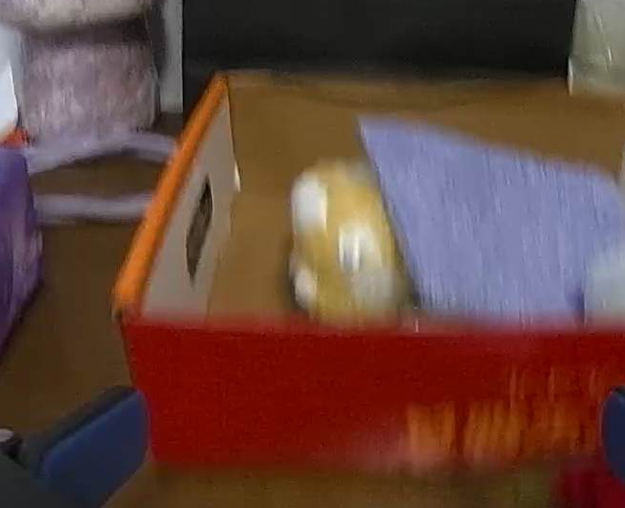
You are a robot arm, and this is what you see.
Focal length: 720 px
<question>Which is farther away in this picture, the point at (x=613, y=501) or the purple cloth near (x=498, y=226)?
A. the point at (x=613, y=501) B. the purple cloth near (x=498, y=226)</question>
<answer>B. the purple cloth near (x=498, y=226)</answer>
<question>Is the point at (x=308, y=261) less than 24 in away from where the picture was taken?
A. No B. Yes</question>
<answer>B. Yes</answer>
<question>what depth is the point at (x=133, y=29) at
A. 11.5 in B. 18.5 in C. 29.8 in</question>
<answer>B. 18.5 in</answer>
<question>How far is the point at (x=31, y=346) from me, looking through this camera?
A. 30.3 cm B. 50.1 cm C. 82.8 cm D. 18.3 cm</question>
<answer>A. 30.3 cm</answer>
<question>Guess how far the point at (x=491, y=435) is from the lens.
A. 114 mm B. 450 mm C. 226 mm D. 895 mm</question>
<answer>C. 226 mm</answer>
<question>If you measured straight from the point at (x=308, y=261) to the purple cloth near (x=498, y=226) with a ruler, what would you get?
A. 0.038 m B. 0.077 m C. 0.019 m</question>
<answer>B. 0.077 m</answer>
